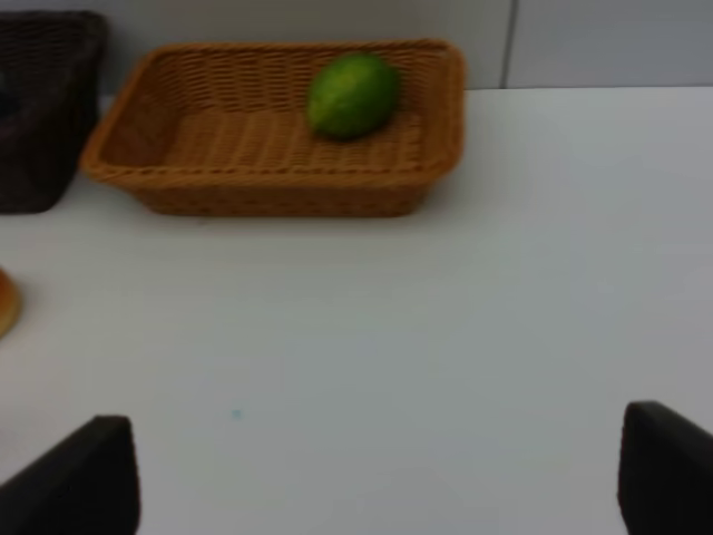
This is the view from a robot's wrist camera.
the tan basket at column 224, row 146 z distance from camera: 62.1 centimetres
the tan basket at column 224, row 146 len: 28.7 centimetres
